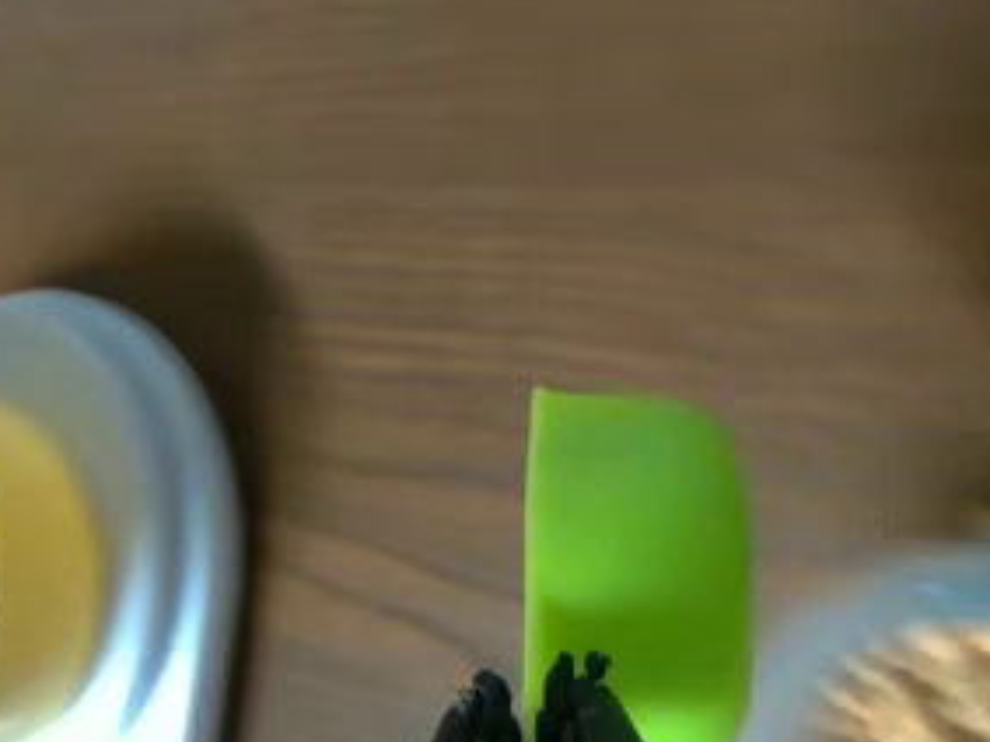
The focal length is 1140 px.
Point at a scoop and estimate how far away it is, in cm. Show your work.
Pixel: (638, 519)
Edge pixels: (524, 581), (748, 585)
Apparent span = √((748 - 524)² + (585 - 581)²) = 224 px
Actual span ≈ 2.3 cm
Distance from the camera = focal length × actual span / apparent span = 1140 × 2.3 / 224 = 11.7 cm
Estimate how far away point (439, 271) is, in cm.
29.5
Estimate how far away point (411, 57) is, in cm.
30.6
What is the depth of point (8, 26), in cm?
39.2
